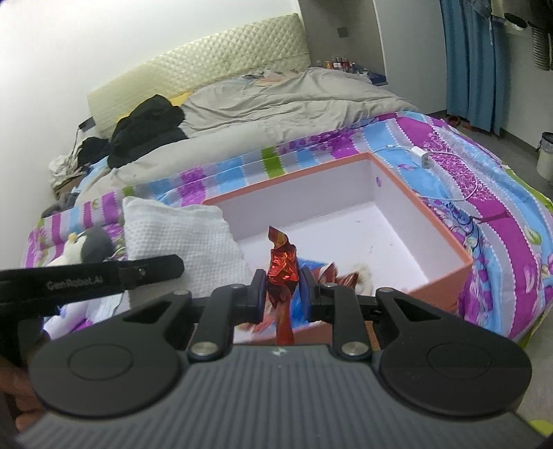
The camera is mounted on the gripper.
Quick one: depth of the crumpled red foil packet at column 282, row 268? 0.136 metres
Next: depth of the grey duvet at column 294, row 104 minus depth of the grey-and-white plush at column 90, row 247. 0.389 metres
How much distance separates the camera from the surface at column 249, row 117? 0.971 metres
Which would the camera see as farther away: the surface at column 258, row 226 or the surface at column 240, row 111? the surface at column 240, row 111
